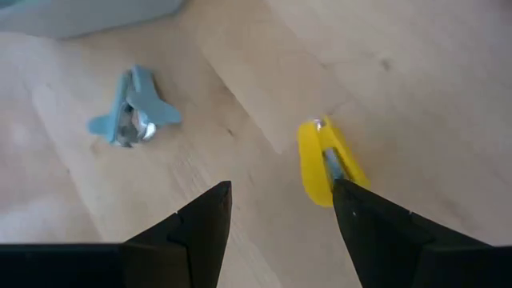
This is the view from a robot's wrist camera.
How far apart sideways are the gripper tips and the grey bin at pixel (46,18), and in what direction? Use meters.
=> 0.147 m to the left
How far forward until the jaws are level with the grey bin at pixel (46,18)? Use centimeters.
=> 8.9 cm
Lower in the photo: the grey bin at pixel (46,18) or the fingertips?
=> the fingertips
